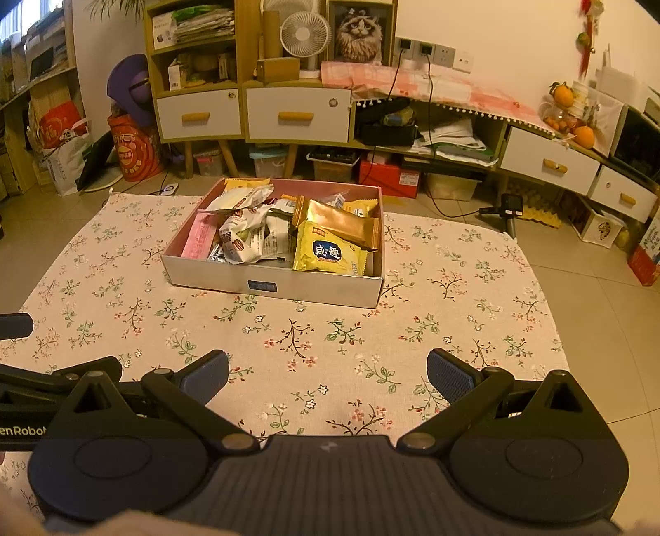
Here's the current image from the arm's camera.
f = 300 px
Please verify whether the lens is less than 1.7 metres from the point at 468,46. Yes.
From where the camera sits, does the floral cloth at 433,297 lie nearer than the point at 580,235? Yes.
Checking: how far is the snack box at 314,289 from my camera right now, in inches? About 12.6 inches.
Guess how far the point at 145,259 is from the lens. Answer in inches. Depth: 15.0 inches.
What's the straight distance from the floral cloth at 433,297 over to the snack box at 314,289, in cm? They're about 14.4 centimetres apart.
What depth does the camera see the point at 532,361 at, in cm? Approximately 28.5 centimetres.
